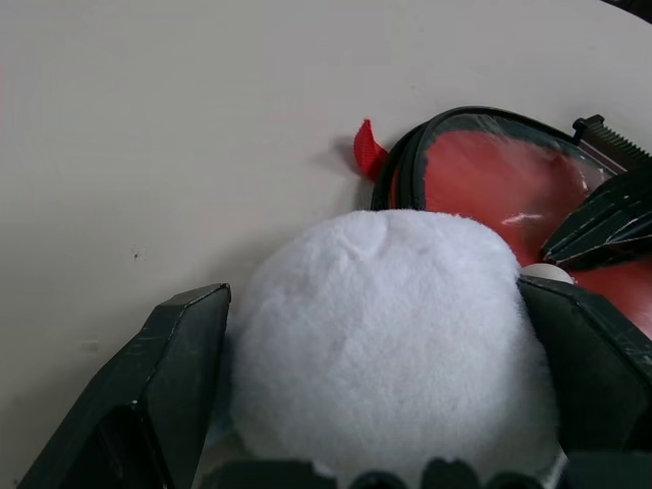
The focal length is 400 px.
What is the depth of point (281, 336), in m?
0.08
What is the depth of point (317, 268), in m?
0.08
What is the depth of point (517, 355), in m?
0.08
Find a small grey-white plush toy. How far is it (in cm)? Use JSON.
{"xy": [387, 326], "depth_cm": 7.6}
